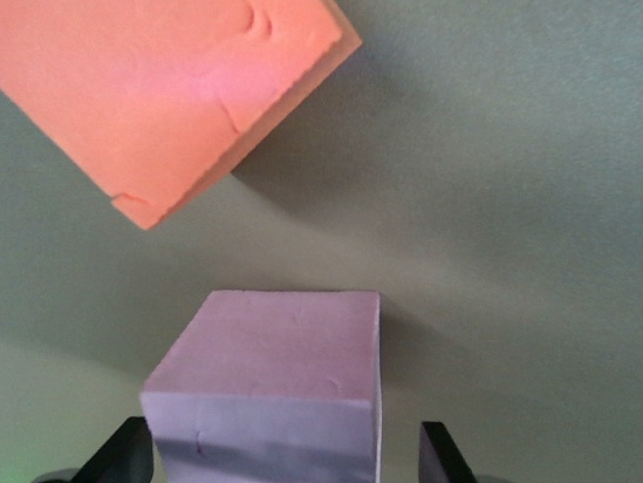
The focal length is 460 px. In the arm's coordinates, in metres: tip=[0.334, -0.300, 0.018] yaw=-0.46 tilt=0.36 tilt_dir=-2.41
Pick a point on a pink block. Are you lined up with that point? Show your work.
Pink block: at (260, 403)
Spot straight below the gripper: (286, 443)
Gap right in the image ~ 0.001 m
Gap up in the image ~ 0.044 m
Image right, in the arm's axes = (cos(yaw), sin(yaw)) = (cos(-0.46), sin(-0.46)) = (0.896, -0.444)
Image up, in the arm's axes = (-sin(yaw), cos(yaw)) = (0.444, 0.896)
Move = gap right * image right + gap up * image up = 0.001 * (0.896, -0.444) + 0.044 * (0.444, 0.896) = (0.020, 0.039) m
Target = tip + move = (0.334, -0.300) + (0.020, 0.039) = (0.354, -0.261) m
Length of the move = sqrt(0.020**2 + 0.039**2) = 0.044 m
Lined up (within 0.02 m)? 0.044 >= 0.02, so no
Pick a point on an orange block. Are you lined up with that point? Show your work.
Orange block: at (156, 83)
Spot straight below the gripper: (286, 443)
Gap right in the image ~ -0.013 m
Gap up in the image ~ 0.121 m
Image right, in the arm's axes = (cos(yaw), sin(yaw)) = (cos(-0.46), sin(-0.46)) = (0.896, -0.444)
Image up, in the arm's axes = (-sin(yaw), cos(yaw)) = (0.444, 0.896)
Move = gap right * image right + gap up * image up = -0.013 * (0.896, -0.444) + 0.121 * (0.444, 0.896) = (0.042, 0.114) m
Target = tip + move = (0.334, -0.300) + (0.042, 0.114) = (0.376, -0.186) m
Length of the move = sqrt(0.042**2 + 0.114**2) = 0.121 m
Lined up (within 0.02 m)? 0.121 >= 0.02, so no
